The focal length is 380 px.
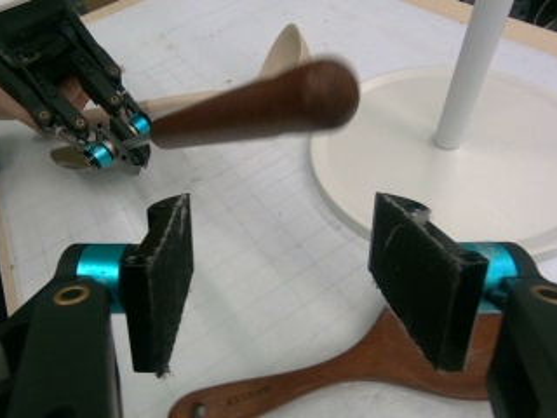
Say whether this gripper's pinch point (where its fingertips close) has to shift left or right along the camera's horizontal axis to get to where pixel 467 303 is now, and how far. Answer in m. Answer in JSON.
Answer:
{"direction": "right", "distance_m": 0.037}

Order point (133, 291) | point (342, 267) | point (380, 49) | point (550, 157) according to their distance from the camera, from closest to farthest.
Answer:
1. point (133, 291)
2. point (342, 267)
3. point (550, 157)
4. point (380, 49)

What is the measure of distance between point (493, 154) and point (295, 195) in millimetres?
146

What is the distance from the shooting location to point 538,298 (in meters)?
0.067

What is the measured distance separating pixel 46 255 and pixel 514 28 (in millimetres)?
495

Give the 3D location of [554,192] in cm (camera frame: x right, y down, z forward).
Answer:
(17.8, -1.1, 26.2)

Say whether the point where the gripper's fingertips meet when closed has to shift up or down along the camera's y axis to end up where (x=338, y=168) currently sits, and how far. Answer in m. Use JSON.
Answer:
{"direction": "up", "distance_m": 0.038}

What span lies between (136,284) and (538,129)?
0.325 meters

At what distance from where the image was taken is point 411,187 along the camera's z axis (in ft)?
0.911

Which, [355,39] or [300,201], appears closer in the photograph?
[300,201]

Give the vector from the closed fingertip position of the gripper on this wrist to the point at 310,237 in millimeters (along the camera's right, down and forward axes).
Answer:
(24, 14, 160)

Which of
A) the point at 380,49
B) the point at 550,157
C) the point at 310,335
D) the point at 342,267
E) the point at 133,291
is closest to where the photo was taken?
the point at 133,291

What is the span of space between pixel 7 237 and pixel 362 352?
0.297 meters

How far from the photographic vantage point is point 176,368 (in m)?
0.223

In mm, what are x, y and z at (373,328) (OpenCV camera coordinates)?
(52, 66, 214)

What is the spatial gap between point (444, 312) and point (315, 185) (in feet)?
0.745

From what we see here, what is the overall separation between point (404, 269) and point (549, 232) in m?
0.204

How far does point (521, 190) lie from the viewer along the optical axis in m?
0.266

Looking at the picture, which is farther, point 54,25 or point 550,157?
point 550,157

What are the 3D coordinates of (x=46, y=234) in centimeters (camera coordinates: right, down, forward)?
(-19.5, 2.1, 30.1)

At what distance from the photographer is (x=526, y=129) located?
0.984 ft

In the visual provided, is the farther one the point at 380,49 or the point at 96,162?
the point at 380,49

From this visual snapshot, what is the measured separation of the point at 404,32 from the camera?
1.407 ft

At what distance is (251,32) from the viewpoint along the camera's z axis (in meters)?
0.474

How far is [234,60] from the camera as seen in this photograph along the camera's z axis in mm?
435

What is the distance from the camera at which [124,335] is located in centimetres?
23.9

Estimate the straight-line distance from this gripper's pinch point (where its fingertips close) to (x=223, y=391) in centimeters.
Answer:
13.0
